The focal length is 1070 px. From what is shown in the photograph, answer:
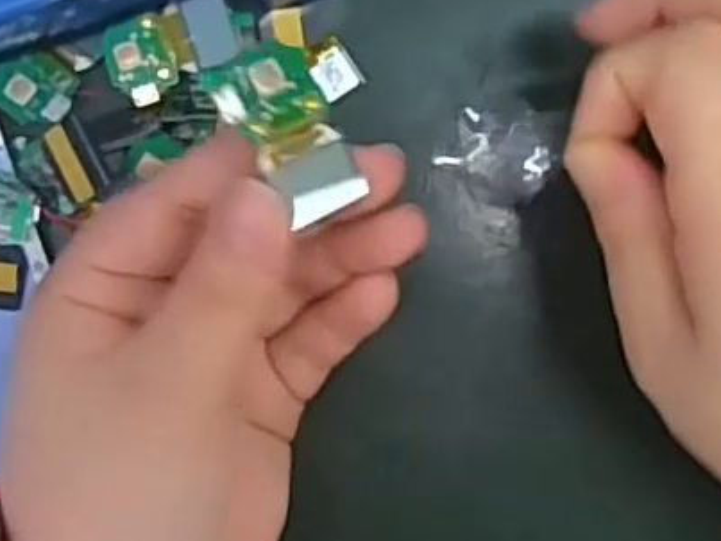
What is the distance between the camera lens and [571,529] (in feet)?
1.090

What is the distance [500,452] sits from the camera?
334 millimetres

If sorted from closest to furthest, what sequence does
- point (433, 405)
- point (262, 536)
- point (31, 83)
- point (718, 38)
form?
point (718, 38)
point (262, 536)
point (31, 83)
point (433, 405)

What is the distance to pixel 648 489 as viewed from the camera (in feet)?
1.085

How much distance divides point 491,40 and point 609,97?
0.082m

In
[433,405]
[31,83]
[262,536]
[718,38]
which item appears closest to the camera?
[718,38]

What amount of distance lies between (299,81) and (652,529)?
7.29 inches

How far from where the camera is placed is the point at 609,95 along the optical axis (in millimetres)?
240

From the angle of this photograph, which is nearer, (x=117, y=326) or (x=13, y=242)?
(x=117, y=326)

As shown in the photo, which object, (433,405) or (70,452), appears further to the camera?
(433,405)

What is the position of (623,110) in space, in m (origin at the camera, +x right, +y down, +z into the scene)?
(0.059, -0.036, 0.239)

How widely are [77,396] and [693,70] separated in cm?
15.3

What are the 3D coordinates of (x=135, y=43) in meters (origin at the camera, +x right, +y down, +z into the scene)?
(-0.064, -0.064, 0.301)

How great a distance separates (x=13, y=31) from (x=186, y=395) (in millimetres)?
132

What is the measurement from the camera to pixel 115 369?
0.238 meters

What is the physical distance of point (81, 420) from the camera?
240 millimetres

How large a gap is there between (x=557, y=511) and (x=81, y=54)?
0.647 ft

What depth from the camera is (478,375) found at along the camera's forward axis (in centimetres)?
33.4

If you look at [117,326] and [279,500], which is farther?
[279,500]

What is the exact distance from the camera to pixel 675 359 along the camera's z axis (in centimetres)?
23.5

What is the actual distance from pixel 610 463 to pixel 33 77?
20.7cm

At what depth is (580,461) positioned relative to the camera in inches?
13.13

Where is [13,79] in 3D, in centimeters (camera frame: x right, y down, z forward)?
(-9.8, -5.4, 30.2)
